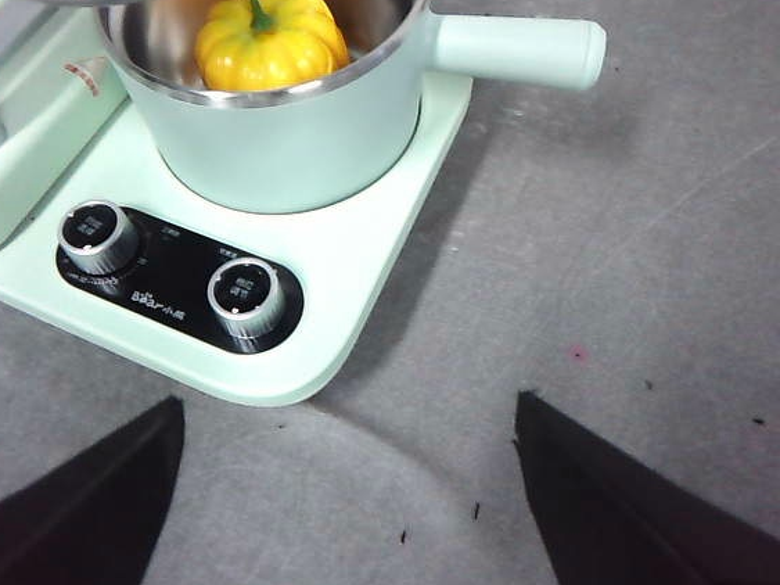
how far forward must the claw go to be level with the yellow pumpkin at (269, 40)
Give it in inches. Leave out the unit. 9.2
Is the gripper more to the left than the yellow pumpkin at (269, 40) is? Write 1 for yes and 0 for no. 0
